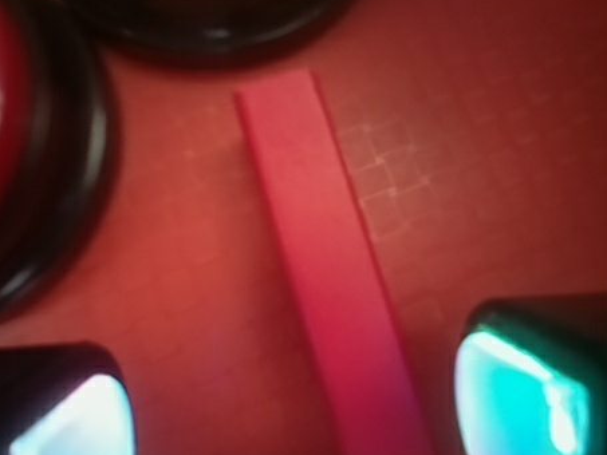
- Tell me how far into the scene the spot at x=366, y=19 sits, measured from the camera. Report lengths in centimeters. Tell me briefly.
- Approximately 11.7 cm.
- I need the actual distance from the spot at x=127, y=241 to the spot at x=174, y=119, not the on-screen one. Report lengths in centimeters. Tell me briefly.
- roughly 3.3 cm
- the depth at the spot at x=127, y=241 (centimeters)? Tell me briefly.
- Roughly 11.0 cm.
